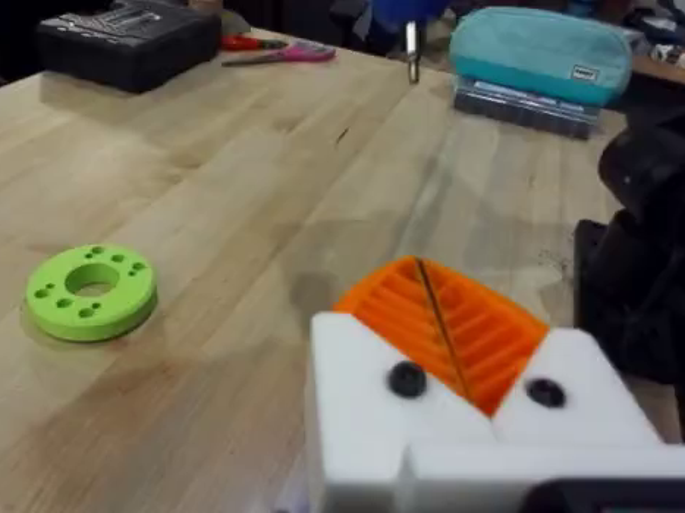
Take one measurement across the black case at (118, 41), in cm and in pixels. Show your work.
Real size ≈ 24.1 cm
Edges: (36, 27), (209, 58)
Apparent size = √((209 - 36)² + (58 - 27)²) = 176 px
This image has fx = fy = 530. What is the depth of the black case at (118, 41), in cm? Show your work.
Depth = focal length × real size / apparent size = 530 × 24.1 / 176 = 72.6 cm
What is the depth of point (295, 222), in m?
0.508
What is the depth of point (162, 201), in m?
0.513
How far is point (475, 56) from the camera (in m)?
0.764
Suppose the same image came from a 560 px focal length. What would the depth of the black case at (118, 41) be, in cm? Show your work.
Depth = focal length × real size / apparent size = 560 × 24.1 / 176 = 76.7 cm
